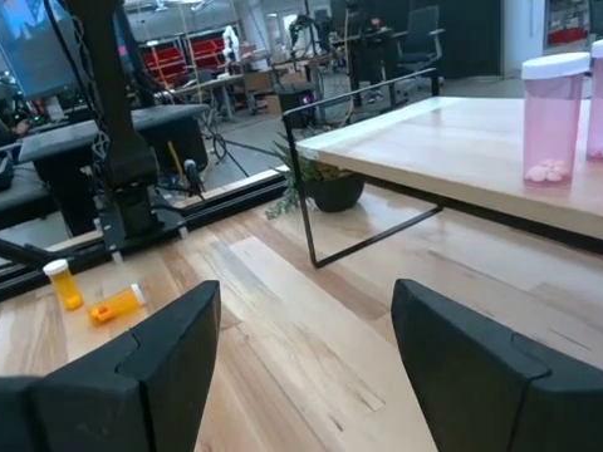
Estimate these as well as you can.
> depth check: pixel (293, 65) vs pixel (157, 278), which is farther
pixel (293, 65)
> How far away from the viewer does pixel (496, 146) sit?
0.295 m
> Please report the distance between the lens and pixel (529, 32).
5.005 m
